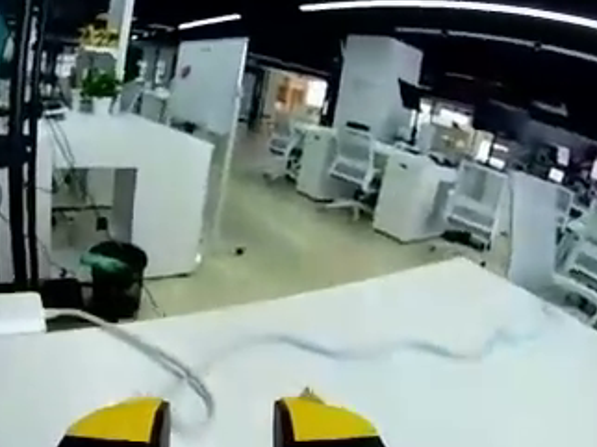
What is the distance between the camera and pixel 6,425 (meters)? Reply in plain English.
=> In this image, the depth of pixel 6,425 is roughly 0.225 meters.
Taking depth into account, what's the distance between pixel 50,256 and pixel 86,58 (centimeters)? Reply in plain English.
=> Pixel 50,256 and pixel 86,58 are 182.0 centimeters apart.
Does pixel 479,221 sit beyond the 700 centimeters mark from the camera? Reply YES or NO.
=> NO
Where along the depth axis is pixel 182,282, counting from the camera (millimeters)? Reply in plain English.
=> From where the picture was taken, pixel 182,282 is about 2021 millimeters away.
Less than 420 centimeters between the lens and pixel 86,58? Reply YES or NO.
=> YES
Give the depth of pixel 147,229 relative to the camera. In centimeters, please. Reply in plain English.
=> The distance from the camera to pixel 147,229 is 184.0 centimeters.
